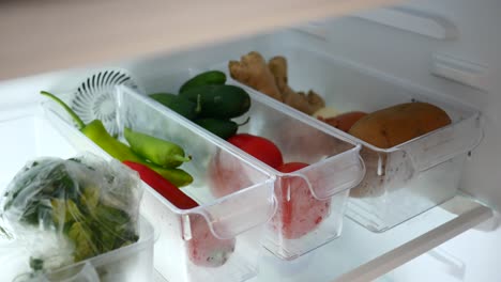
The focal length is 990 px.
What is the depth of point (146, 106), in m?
0.918
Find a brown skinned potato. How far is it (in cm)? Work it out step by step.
Pixel: (391, 137)
Edges: (350, 196), (424, 103)
Size in pixels = √((424 - 350)² + (196 - 103)²) = 119 px
Physical size ≈ 10.5 cm
Depth = focal length × physical size / size in pixels = 990 × 10.5 / 119 = 87.4 cm
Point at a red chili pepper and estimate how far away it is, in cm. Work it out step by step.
Pixel: (199, 225)
Edges: (127, 160), (224, 263)
Size in pixels = √((224 - 127)² + (263 - 160)²) = 141 px
Physical size ≈ 11.0 cm
Depth = focal length × physical size / size in pixels = 990 × 11.0 / 141 = 77.2 cm
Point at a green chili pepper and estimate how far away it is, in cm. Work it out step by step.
Pixel: (119, 146)
Edges: (41, 93), (185, 185)
Size in pixels = √((185 - 41)² + (185 - 93)²) = 171 px
Physical size ≈ 15.2 cm
Depth = focal length × physical size / size in pixels = 990 × 15.2 / 171 = 88.0 cm
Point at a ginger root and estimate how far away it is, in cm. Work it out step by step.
Pixel: (273, 81)
Edges: (230, 61), (322, 107)
Size in pixels = √((322 - 230)² + (107 - 61)²) = 103 px
Physical size ≈ 10.3 cm
Depth = focal length × physical size / size in pixels = 990 × 10.3 / 103 = 99.0 cm
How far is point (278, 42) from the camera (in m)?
1.099
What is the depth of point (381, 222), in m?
0.870
